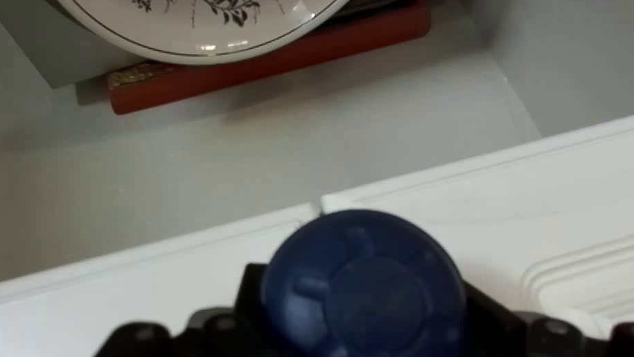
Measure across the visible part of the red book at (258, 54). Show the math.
True size ≈ 43.5 cm
Opposite edges: (109, 94), (428, 10)
Size in pixels = √((428 − 109)² + (94 − 10)²) = 330 px
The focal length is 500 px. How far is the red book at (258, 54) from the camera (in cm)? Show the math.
Distance from the camera = focal length × true size ÷ size in pixels = 500 × 43.5 ÷ 330 = 65.9 cm
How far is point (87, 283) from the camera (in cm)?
21.8
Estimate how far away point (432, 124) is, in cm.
63.9
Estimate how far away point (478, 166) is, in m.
0.232
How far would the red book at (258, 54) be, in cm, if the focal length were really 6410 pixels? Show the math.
Distance from the camera = focal length × true size ÷ size in pixels = 6410 × 43.5 ÷ 330 = 845.0 cm
